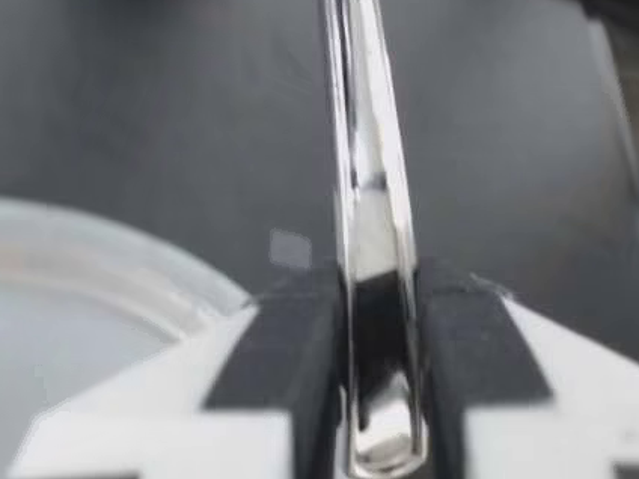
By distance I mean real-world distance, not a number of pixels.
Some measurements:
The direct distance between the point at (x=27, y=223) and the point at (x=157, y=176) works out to 7.0 centimetres.
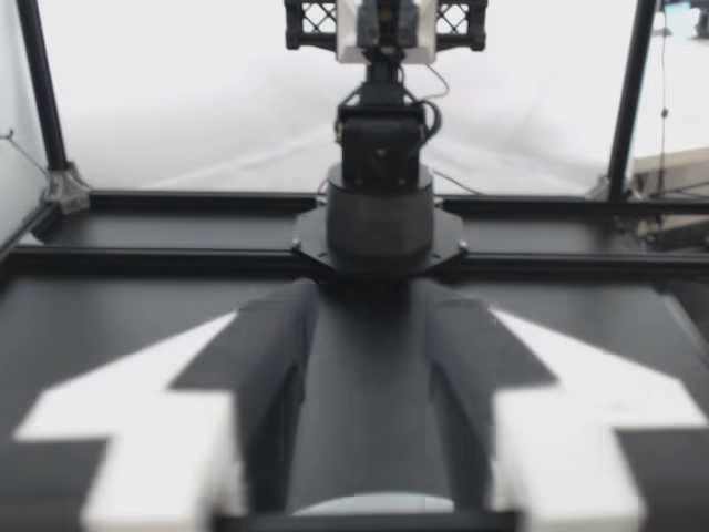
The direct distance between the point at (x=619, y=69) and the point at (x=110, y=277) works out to 69.8 centimetres.
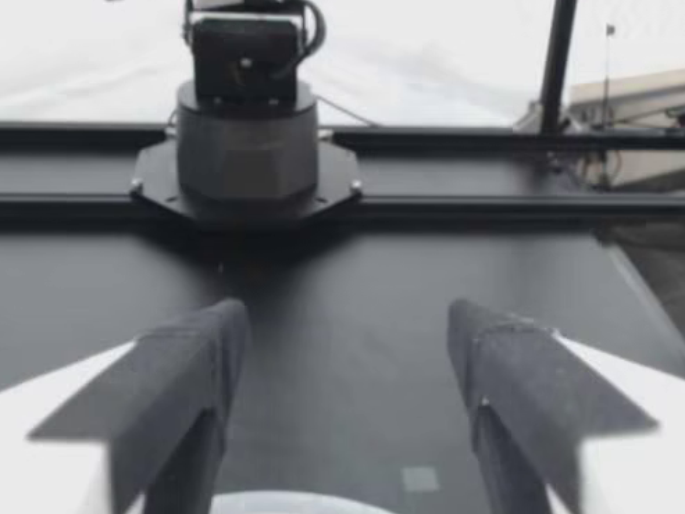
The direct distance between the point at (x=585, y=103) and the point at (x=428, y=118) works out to 17.5 centimetres.
